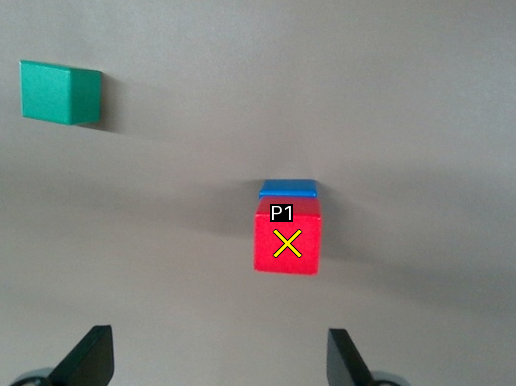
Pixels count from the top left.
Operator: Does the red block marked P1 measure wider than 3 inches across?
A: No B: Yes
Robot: A
